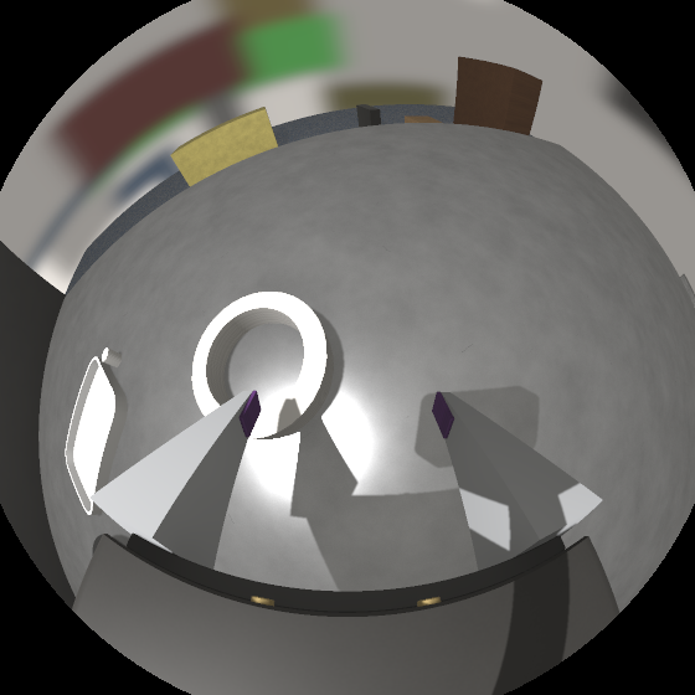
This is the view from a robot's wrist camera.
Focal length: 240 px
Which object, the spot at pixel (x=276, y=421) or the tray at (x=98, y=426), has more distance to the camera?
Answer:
the tray at (x=98, y=426)
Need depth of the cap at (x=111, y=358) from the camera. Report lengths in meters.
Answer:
0.181 meters
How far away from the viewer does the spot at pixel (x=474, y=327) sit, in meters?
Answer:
0.161 meters
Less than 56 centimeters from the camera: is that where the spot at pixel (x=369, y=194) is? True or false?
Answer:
true
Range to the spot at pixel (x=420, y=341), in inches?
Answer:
6.4 inches
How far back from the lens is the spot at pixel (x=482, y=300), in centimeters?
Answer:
16.8 centimeters
